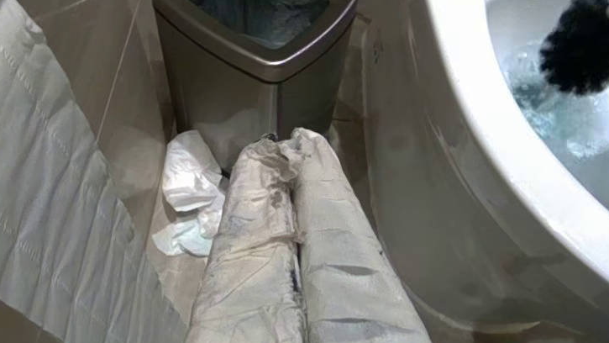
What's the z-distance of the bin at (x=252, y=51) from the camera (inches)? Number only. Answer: 23.7
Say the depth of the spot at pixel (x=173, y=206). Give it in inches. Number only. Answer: 30.7
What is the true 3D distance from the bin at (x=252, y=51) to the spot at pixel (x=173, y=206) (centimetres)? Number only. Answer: 28.7
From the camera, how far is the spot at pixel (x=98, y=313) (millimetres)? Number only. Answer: 291
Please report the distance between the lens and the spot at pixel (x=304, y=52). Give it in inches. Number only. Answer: 24.2
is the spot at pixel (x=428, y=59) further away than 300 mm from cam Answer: yes
